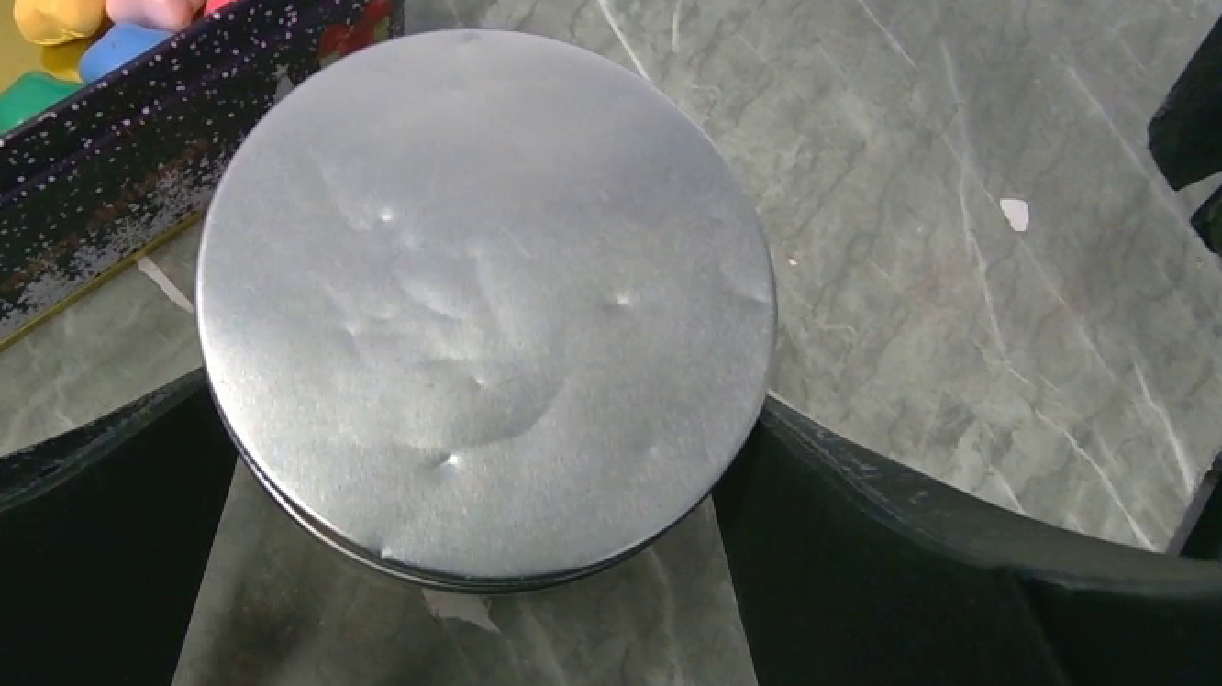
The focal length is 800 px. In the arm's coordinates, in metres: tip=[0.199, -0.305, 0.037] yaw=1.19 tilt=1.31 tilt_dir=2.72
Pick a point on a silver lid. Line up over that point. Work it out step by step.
Silver lid: pixel (485, 279)
Where the gripper would land: (470, 385)
Error right in the image ≈ -0.004 m
Error up in the image ≈ 0.001 m
Image right, in the arm's axes = (cos(yaw), sin(yaw)) = (cos(1.19), sin(1.19)) = (0.372, 0.928)
Image up, in the arm's axes = (-sin(yaw), cos(yaw)) = (-0.928, 0.372)
Move = error right × image right + error up × image up = -0.004 × (0.372, 0.928) + 0.001 × (-0.928, 0.372) = (-0.002, -0.003) m
Target = tip + move = (0.199, -0.305) + (-0.002, -0.003) = (0.197, -0.308) m
Length of the move = √((-0.002)² + (-0.003)²) = 0.004 m
Lined up already (within 0.02 m)? 0.004 < 0.02, so yes
